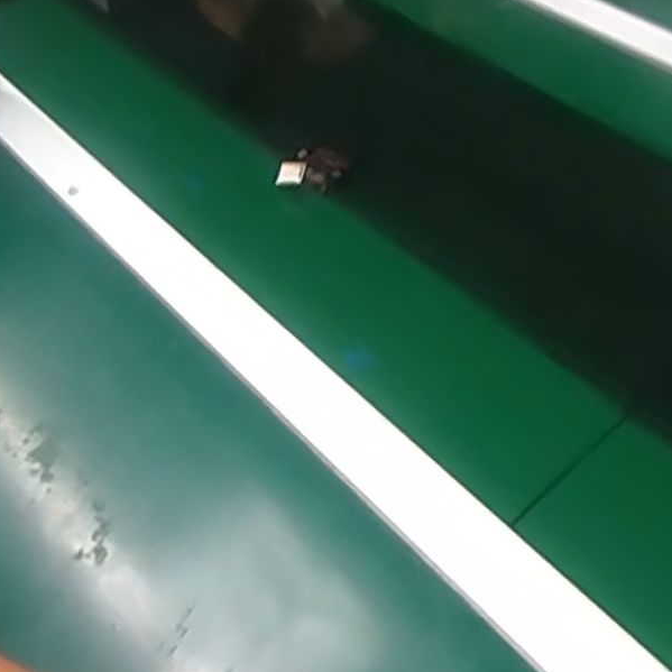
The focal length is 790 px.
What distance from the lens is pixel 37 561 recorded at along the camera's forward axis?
0.386 metres

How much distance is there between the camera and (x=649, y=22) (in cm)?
71.3

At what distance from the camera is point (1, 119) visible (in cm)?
64.0

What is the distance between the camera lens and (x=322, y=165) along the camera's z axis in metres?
0.565

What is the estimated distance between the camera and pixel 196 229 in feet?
2.006

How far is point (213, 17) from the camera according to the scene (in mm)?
1650

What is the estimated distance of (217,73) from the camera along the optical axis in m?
1.759

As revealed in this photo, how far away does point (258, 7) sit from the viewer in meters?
1.627
